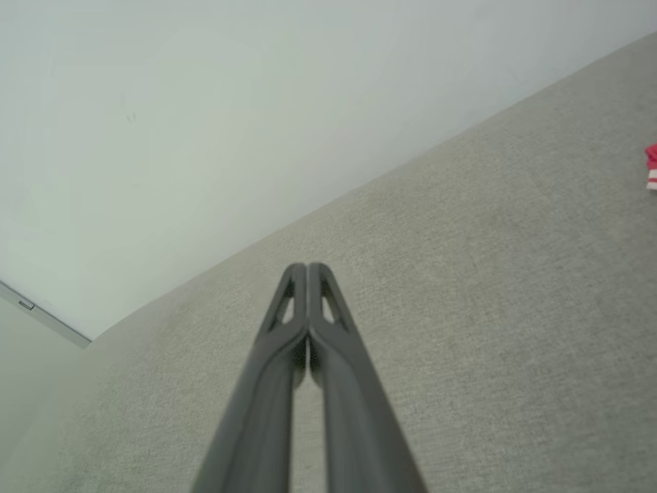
How far into the scene is the spot at (x=630, y=319), counting from the camera?
=> 19.8 cm
So how far away from us is the spot at (x=77, y=393) in this picture?
=> 53.9 cm
Between the spot at (x=635, y=49) and the spot at (x=593, y=27), how much farther out is the latter?
=> 15.2 cm
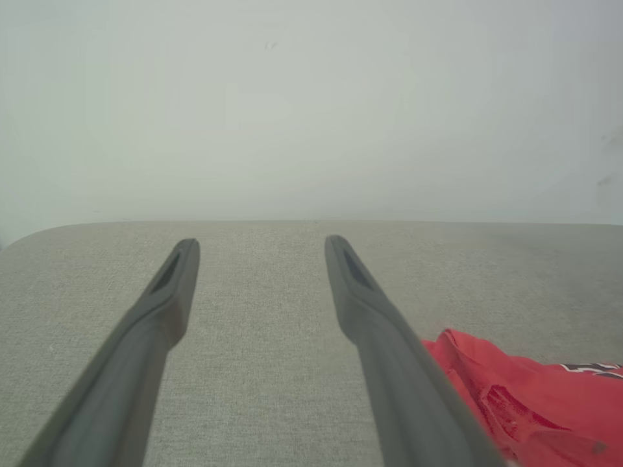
How far into the scene is the spot at (x=8, y=224), counting from the camera?
=> 64.5 cm
So how far away from us is the spot at (x=368, y=209) in this picture?
=> 72.1 cm
Between the spot at (x=376, y=318) and the spot at (x=260, y=306), how much farther out is the latter?
=> 24.7 cm
